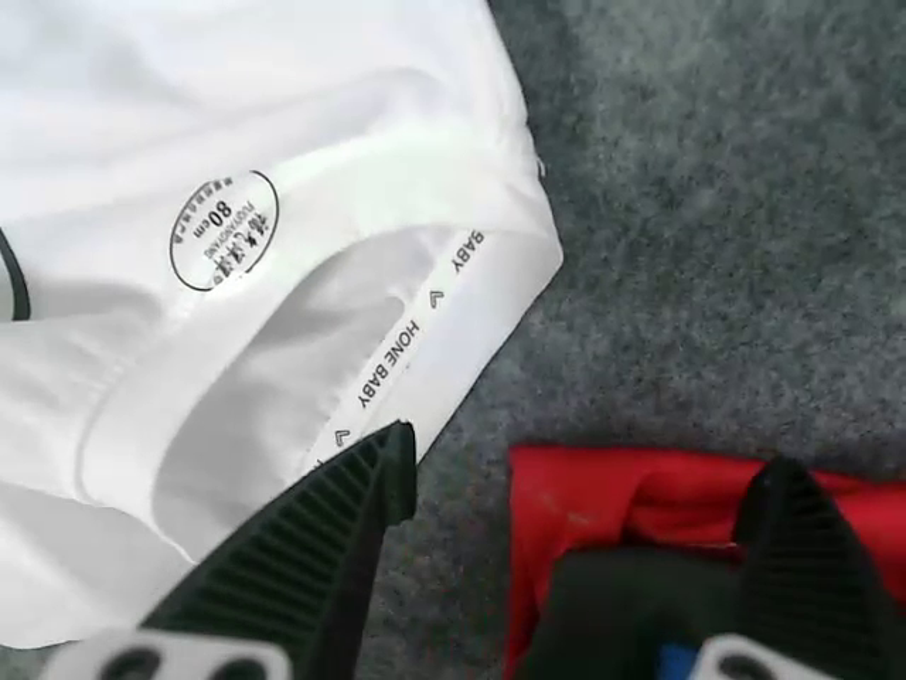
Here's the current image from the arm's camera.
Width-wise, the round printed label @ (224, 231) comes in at 3 cm.
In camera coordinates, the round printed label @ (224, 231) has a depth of 16 cm.
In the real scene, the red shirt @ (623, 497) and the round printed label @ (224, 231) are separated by 13 cm, point to point.
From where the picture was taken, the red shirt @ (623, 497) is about 18 cm away.
